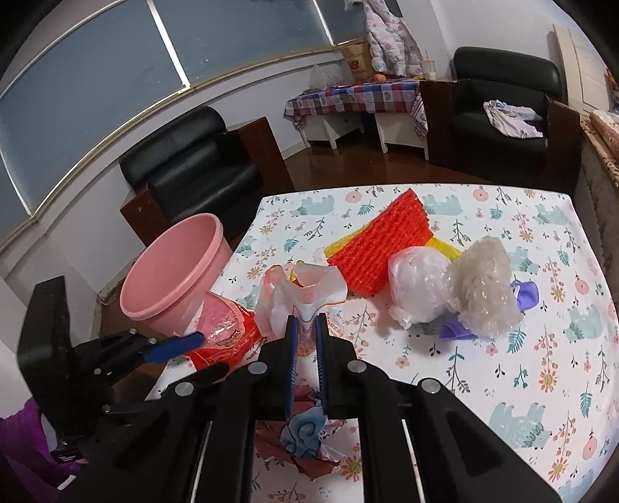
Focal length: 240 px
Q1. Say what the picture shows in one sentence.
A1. The picture shows a black gripper holding a crumpled piece of plastic above a patterned table scattered with bags and wrappings in a room with armchairs.

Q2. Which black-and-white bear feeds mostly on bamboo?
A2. The giant panda

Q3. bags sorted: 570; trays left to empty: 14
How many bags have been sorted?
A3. 570 bags have been sorted.

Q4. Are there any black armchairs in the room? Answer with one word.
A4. Yes

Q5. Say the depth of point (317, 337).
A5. From where the picture was taken, point (317, 337) is about 4.0 inches away.

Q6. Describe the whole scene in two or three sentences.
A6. A black gripper reaches over a table covered with a white cloth patterned with flowers, leaves and animals, holding a thin, pale, crumpled piece of plastic. Other crumpled bags and wrappings in red, clear, yellow and purple lie on the table, and a pink tub stands beside it. Behind are two black armchairs with brown sides, large windows with grey-blue panes, and a small table with a checked cloth.

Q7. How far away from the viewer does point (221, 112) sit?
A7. The depth of point (221, 112) is 60.9 inches.

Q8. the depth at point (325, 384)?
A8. The distance from the camera to point (325, 384) is 2.9 inches.

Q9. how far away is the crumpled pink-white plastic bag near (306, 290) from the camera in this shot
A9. Along the camera's viewing axis, the crumpled pink-white plastic bag near (306, 290) is 5.4 inches out.

